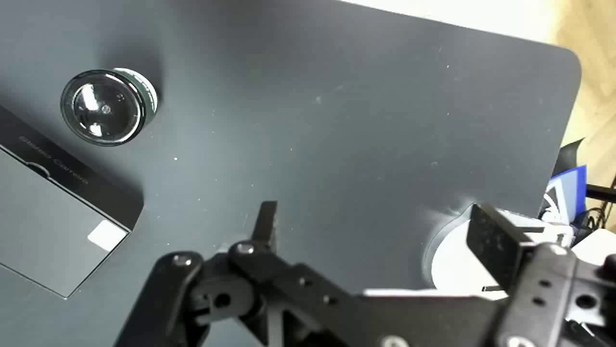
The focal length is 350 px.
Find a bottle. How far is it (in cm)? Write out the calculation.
Pixel: (104, 108)
Endpoints: (107, 69), (112, 146)
Span in the image = sqrt((112 - 107)^2 + (146 - 69)^2) = 77 px
Physical span ≈ 6.2 cm
Distance from the camera = focal length * physical span / span in the image = 350 * 6.2 / 77 = 28.2 cm
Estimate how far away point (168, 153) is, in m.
0.42
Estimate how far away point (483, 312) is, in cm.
9.0
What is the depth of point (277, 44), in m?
0.42
